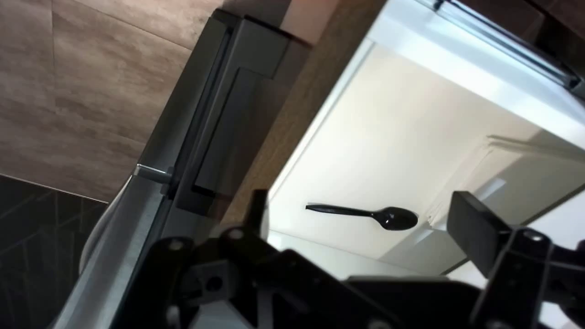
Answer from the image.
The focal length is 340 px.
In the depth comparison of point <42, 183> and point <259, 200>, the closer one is point <259, 200>.
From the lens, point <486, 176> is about 320 mm away.
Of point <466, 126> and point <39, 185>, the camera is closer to point <466, 126>.
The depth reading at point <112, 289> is 365 mm.
